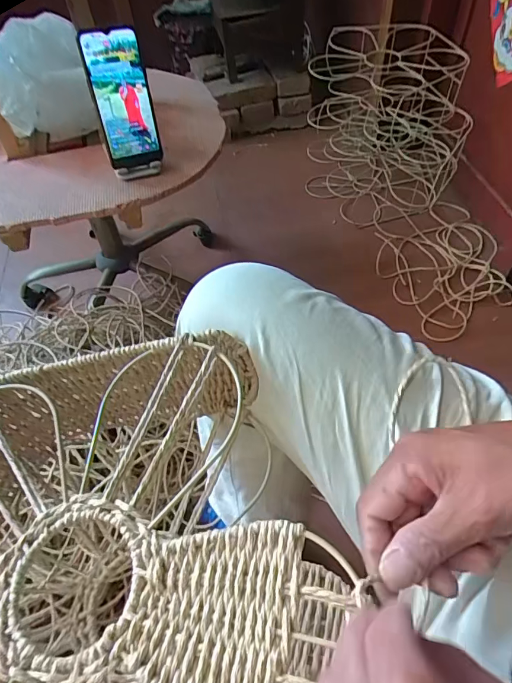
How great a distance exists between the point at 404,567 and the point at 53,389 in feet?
1.01

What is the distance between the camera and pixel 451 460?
9.93 inches

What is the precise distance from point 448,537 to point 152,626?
0.17m

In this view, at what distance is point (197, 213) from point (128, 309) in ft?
1.53

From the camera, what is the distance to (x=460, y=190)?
44.91 inches

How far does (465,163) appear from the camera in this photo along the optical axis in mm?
1141

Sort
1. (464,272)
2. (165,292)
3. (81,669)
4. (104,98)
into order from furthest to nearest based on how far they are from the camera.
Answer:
(464,272) > (165,292) > (104,98) > (81,669)

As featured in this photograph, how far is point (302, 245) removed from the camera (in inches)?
47.42

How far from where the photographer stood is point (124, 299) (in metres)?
0.91

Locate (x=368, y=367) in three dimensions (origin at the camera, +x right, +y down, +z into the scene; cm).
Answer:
(9.0, 2.1, 34.5)

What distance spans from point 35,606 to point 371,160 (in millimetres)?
1159

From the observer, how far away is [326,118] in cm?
106.9

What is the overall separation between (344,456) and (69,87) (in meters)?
0.65

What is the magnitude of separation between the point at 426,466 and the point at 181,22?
1.52 m

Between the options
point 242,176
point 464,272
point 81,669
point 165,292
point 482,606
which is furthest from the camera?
point 242,176

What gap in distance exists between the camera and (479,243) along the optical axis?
106.0 cm

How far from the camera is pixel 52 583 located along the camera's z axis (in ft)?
1.98

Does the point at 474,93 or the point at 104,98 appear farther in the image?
the point at 474,93

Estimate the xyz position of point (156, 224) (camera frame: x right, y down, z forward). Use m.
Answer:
(-0.277, -0.327, 1.200)

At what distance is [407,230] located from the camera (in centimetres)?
111.7

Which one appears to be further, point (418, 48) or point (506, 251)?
point (418, 48)

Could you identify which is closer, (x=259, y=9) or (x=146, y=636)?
(x=146, y=636)

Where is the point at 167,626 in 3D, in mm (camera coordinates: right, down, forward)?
(-50, 162, 244)
